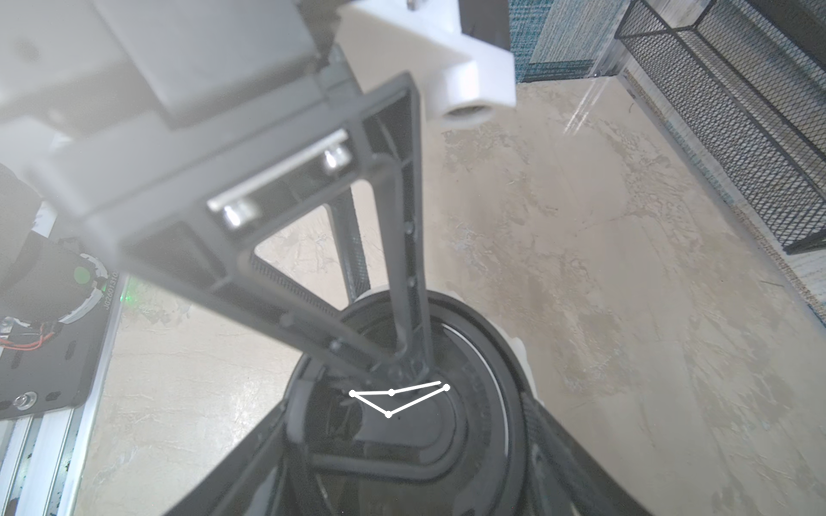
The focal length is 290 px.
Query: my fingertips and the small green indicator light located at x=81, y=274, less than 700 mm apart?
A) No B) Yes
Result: B
